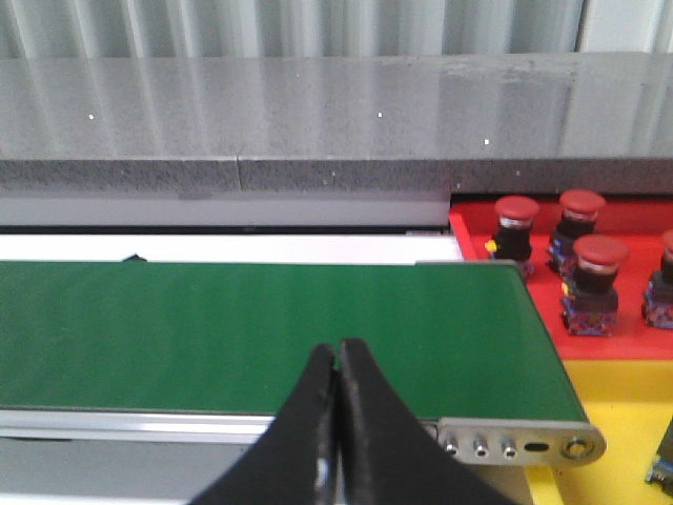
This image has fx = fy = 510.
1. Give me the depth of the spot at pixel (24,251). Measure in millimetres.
roughly 561 millimeters
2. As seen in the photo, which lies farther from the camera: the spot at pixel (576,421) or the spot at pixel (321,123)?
the spot at pixel (321,123)
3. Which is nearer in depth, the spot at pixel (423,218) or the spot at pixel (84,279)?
the spot at pixel (84,279)
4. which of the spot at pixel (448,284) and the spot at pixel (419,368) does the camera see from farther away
the spot at pixel (448,284)
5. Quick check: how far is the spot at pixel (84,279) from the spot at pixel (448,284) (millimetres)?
roughly 264 millimeters
